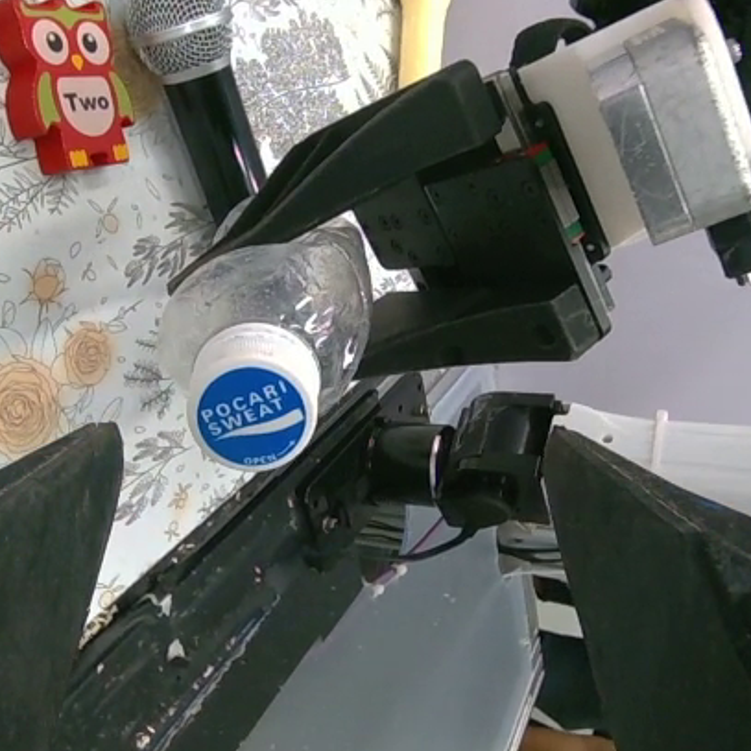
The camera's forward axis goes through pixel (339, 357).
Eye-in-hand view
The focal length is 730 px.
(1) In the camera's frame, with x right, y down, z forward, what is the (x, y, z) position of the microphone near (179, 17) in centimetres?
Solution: (-7.3, -15.4, 32.6)
